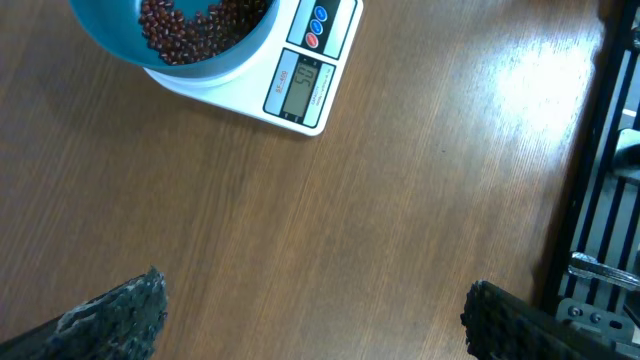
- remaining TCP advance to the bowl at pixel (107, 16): 23 centimetres
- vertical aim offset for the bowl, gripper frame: 8 centimetres up
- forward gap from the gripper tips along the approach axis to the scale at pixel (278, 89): 26 centimetres
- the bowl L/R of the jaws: left
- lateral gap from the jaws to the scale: 4 centimetres left
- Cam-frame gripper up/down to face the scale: up
